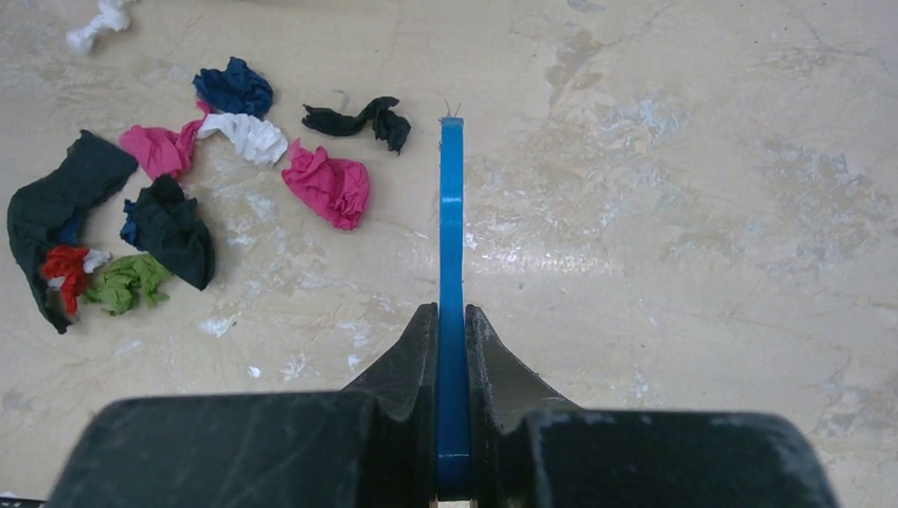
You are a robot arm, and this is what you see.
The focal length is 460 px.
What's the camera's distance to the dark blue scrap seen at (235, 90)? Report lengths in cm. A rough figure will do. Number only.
36
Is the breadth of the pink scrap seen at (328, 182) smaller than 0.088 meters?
yes
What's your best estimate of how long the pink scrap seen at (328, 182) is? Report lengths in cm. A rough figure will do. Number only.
7
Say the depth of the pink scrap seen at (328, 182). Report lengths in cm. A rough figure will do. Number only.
34
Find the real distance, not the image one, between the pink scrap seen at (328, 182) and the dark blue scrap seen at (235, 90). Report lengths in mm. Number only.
111
